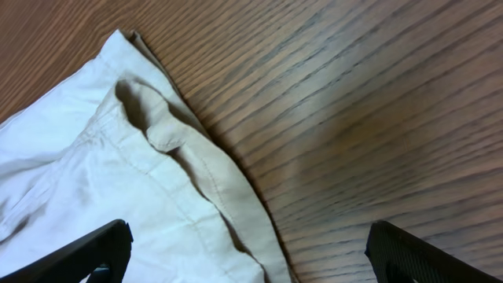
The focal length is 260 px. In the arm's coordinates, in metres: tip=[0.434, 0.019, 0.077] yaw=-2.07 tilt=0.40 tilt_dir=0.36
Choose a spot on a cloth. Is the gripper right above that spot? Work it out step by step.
Cloth: at (111, 156)
Spot straight below the gripper: (287, 171)
Gap right in the picture ~ -0.147 m
Gap up in the picture ~ 0.000 m
Picture right, in the arm's axes = (cos(yaw), sin(yaw)) = (cos(-2.07), sin(-2.07)) = (-0.479, -0.878)
Picture up, in the arm's axes = (-sin(yaw), cos(yaw)) = (0.878, -0.479)
Move = gap right * picture right + gap up * picture up = -0.147 * (-0.479, -0.878) + 0.000 * (0.878, -0.479) = (0.070, 0.129) m
New position = tip + move = (0.434, 0.019) + (0.070, 0.129) = (0.504, 0.148) m
Distance to move = sqrt(0.070**2 + 0.129**2) = 0.147 m
Lined up (within 0.02 m)? 0.147 >= 0.02, so no
